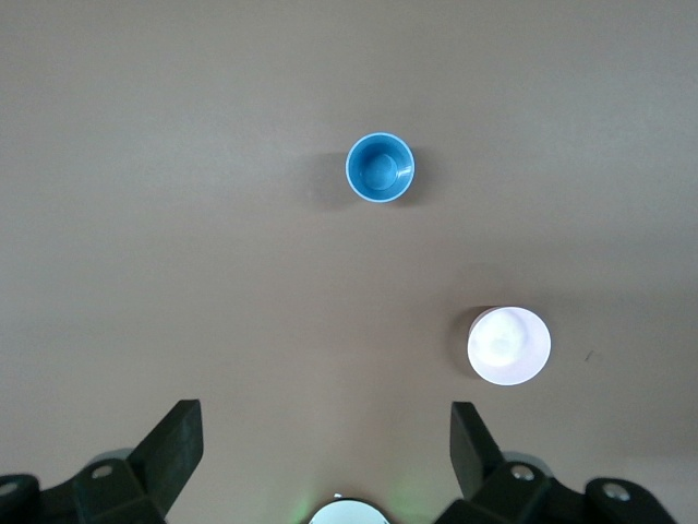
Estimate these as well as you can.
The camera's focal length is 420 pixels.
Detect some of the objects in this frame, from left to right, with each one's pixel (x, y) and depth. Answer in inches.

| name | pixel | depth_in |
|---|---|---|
| blue cup | [380, 167] | 23.5 |
| white round object | [507, 345] | 25.2 |

